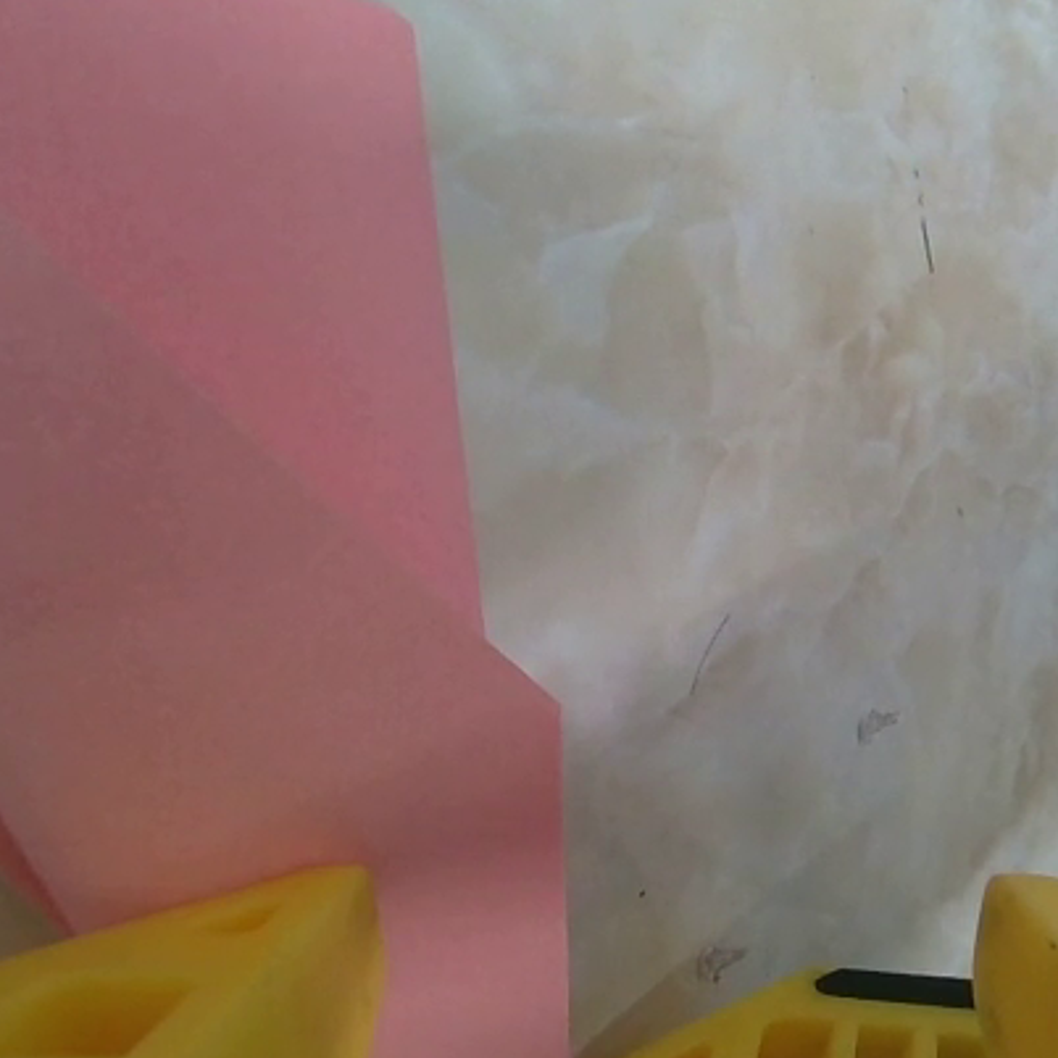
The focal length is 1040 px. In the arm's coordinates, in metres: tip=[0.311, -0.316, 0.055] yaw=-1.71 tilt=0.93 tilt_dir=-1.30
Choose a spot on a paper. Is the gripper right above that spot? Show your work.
Paper: pixel (196, 654)
Spot straight below the gripper: (523, 857)
Offset right in the image ≈ -0.030 m
Offset up in the image ≈ 0.026 m
Image right, in the arm's axes = (cos(yaw), sin(yaw)) = (cos(-1.71), sin(-1.71)) = (-0.139, -0.990)
Image up, in the arm's axes = (-sin(yaw), cos(yaw)) = (0.990, -0.139)
Move = offset right × image right + offset up × image up = -0.030 × (-0.139, -0.990) + 0.026 × (0.990, -0.139) = (0.030, 0.026) m
Target = tip + move = (0.311, -0.316) + (0.030, 0.026) = (0.341, -0.290) m
Length of the move = √(0.030² + 0.026²) = 0.040 m
Lined up (within 0.02 m)? 0.040 ≥ 0.02, so no
